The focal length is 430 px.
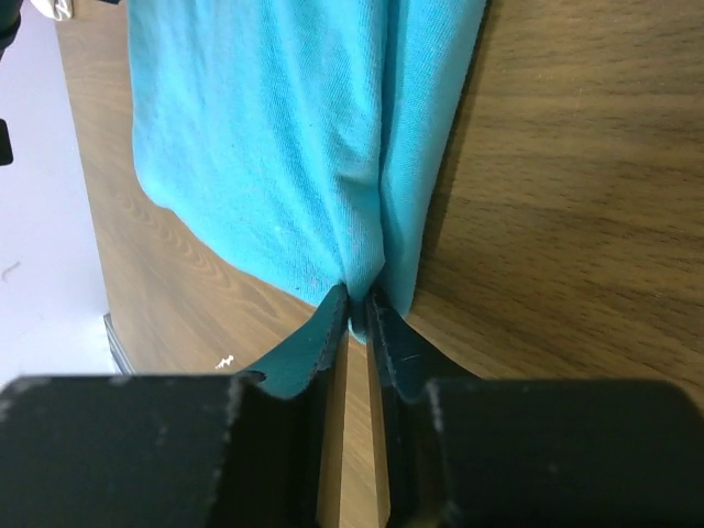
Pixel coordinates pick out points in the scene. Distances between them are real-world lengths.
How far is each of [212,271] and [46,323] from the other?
604 mm

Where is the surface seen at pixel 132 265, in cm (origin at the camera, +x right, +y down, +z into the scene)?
(-27.2, 1.6, 51.7)

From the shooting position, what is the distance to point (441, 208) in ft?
0.462

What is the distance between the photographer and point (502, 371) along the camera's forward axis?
0.439 feet

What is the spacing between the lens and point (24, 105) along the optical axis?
0.597 metres

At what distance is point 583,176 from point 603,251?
20 millimetres

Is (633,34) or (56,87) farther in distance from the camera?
(56,87)

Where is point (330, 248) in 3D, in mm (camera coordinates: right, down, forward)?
(-8, -2, 152)

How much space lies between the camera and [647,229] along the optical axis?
0.097m

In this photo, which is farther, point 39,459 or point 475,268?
point 475,268

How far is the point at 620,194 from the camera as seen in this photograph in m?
0.100

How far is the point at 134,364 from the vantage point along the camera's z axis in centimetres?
64.9

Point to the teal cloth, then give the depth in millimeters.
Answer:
(264, 143), 169 millimeters

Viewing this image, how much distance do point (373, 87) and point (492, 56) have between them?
35 mm

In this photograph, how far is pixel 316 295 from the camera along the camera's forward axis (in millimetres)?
167

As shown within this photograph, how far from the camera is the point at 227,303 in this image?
0.967 feet
